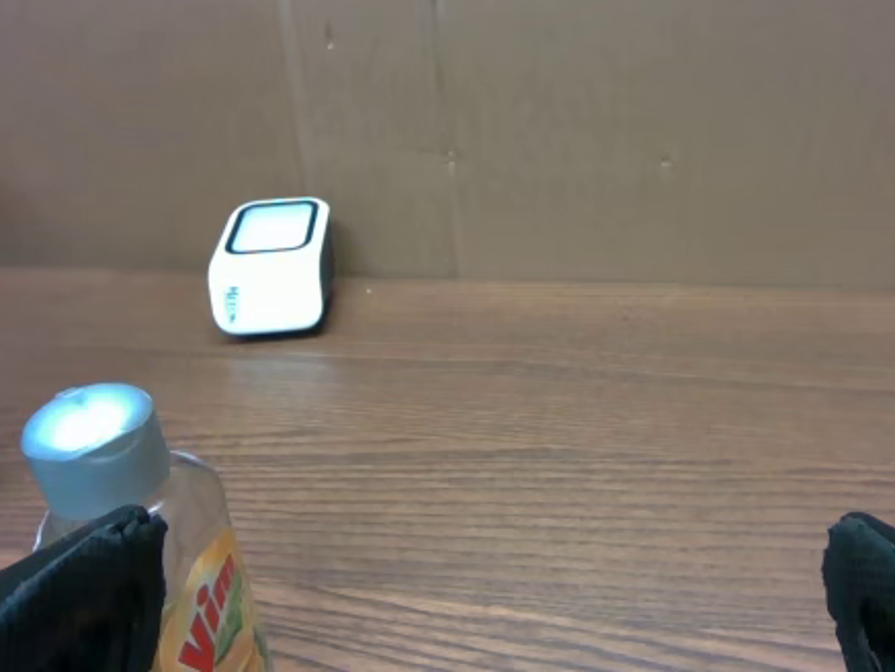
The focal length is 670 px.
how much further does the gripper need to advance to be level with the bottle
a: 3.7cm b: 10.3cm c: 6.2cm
c

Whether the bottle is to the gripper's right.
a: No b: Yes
a

